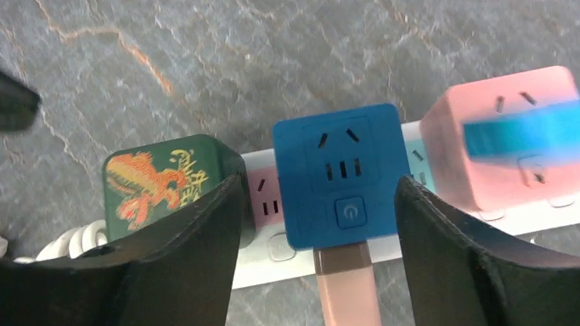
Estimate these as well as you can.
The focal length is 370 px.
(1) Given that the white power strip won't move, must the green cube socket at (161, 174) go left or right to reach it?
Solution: right
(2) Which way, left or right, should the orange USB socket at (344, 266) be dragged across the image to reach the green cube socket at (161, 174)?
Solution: left
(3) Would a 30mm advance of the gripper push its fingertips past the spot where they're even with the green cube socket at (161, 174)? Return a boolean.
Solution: true
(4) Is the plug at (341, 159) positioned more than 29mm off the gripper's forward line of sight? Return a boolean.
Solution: false
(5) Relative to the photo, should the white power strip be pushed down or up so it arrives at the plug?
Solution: up
